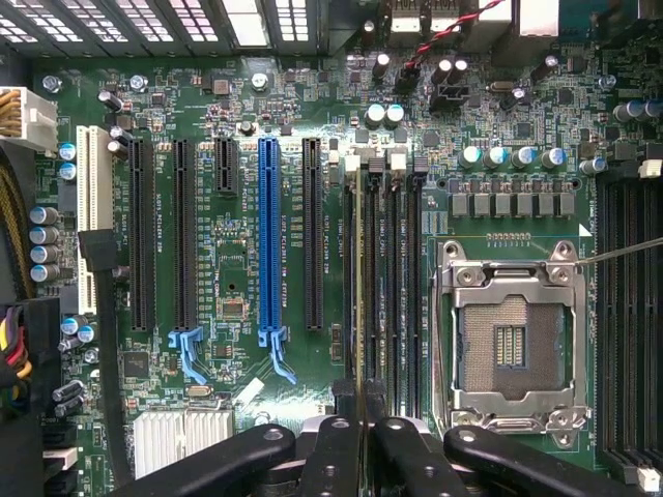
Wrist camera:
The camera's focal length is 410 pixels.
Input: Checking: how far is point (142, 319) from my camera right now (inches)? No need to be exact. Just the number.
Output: 8
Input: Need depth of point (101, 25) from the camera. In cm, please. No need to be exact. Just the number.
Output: 17
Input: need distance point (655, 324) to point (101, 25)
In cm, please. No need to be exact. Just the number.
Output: 29
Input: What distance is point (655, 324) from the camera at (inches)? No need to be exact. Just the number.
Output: 8
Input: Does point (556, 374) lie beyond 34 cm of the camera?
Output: No
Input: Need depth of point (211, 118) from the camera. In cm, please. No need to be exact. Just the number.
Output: 20
